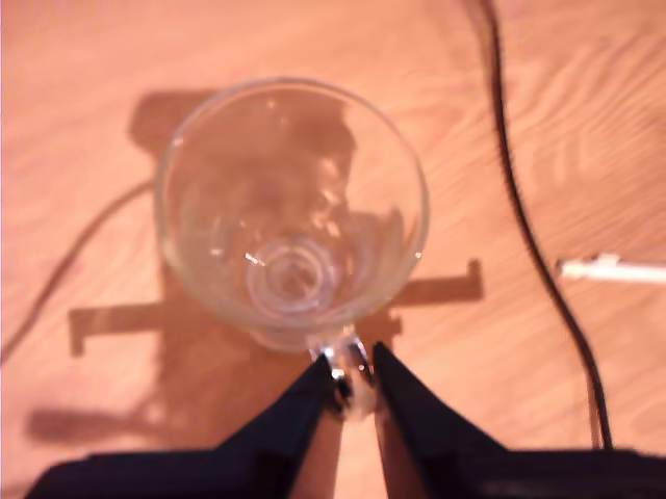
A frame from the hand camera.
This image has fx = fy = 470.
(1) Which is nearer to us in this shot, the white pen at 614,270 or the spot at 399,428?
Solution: the spot at 399,428
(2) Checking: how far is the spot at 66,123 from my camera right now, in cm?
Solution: 21.5 cm
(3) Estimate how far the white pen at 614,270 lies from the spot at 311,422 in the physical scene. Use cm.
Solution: 21.4 cm
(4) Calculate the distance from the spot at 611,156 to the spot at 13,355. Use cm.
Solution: 30.7 cm
